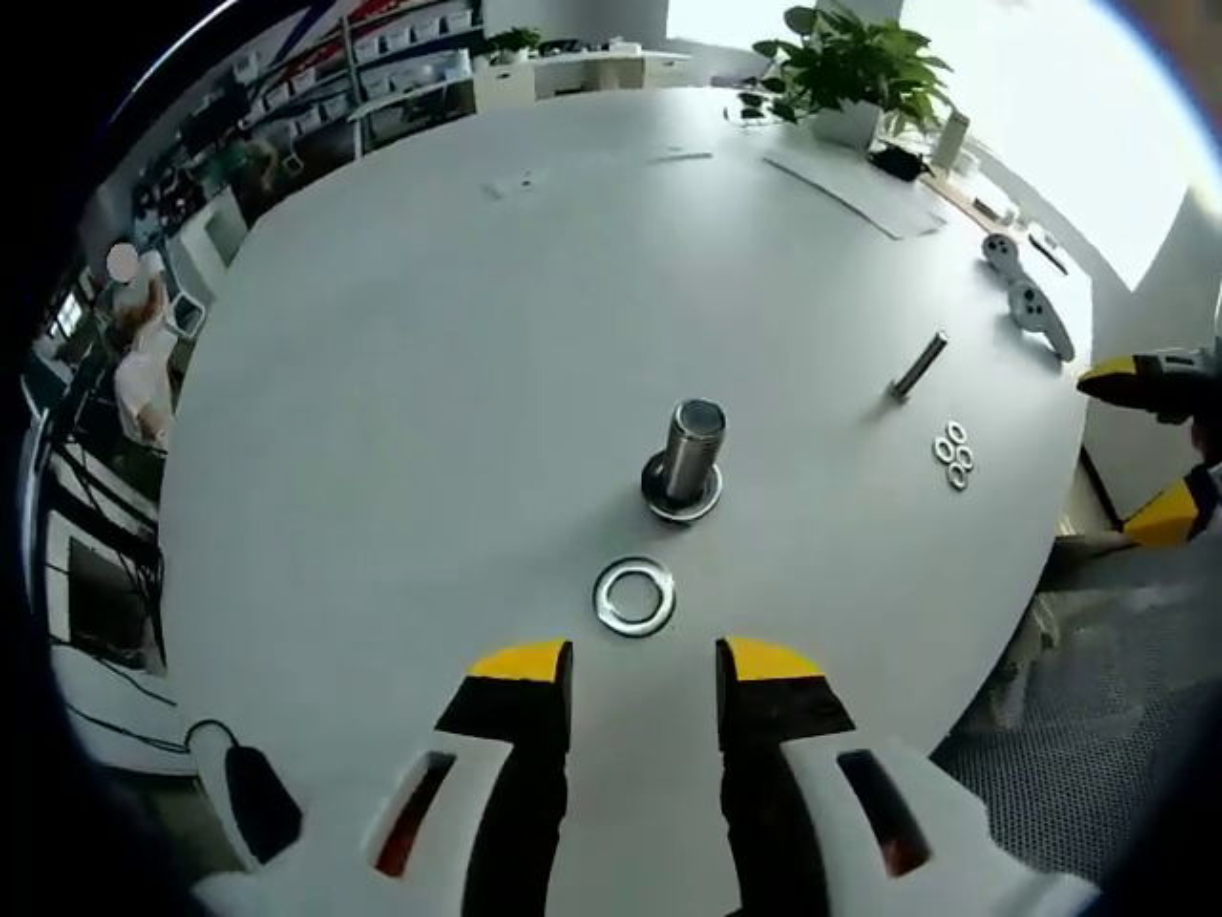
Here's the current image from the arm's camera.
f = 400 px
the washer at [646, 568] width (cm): 3.6
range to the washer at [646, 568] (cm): 17.8
